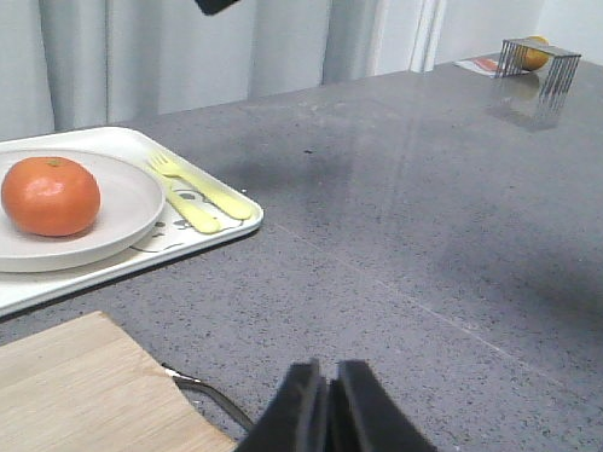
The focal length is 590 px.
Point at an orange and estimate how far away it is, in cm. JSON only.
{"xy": [51, 196], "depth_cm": 45.5}
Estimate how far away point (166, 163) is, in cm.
63.2
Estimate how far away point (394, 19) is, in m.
1.093
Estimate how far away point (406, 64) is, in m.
1.179
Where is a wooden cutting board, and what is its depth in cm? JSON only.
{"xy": [69, 438], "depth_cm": 31.1}
